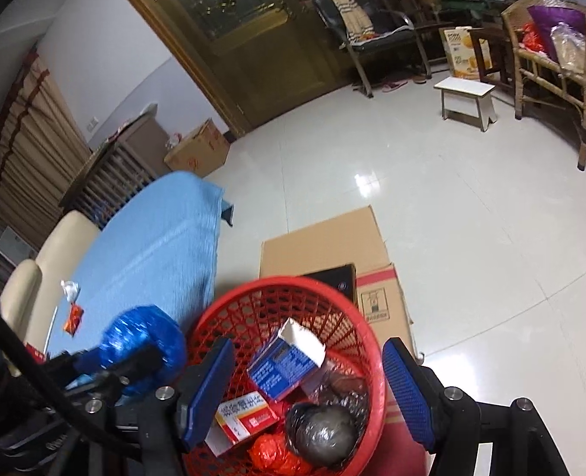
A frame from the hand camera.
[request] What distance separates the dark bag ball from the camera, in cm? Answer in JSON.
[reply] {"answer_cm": 16}
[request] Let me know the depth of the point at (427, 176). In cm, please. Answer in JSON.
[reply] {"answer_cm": 104}
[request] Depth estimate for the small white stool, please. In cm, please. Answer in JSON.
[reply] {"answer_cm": 99}
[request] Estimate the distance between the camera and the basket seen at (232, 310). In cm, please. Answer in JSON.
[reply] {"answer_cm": 30}
